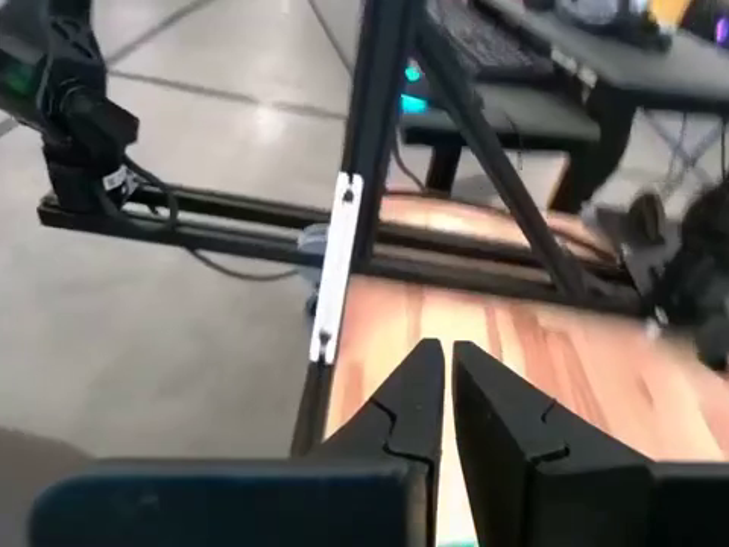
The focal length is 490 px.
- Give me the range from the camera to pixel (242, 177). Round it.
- 207 cm or so.
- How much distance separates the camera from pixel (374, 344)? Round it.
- Approximately 41 cm.
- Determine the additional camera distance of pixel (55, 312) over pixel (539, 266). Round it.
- Around 90 cm deeper.
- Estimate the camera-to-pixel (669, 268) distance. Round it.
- I'd say 49 cm.
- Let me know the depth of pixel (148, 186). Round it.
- 49 cm from the camera.
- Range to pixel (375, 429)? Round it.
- I'd estimate 7 cm.
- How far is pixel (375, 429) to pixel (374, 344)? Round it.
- ~35 cm
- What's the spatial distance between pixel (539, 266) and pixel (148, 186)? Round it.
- Straight line: 40 cm.
